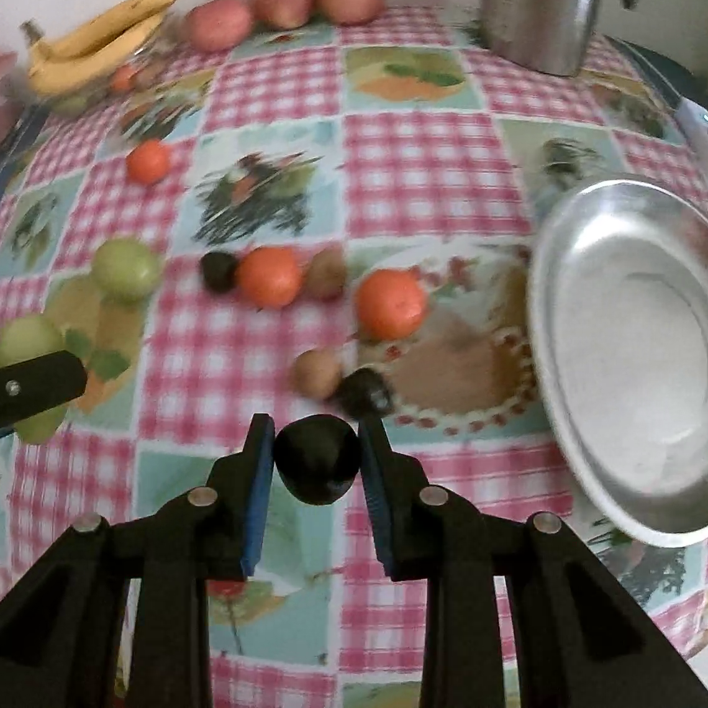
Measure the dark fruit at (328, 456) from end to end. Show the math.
True size ≈ 2.6 cm
Edge pixels: (279, 476), (360, 444)
Apparent size = √((360 - 279)² + (476 - 444)²) = 87 px
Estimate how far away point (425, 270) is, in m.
0.207
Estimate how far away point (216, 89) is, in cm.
30.2
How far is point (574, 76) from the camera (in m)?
0.253
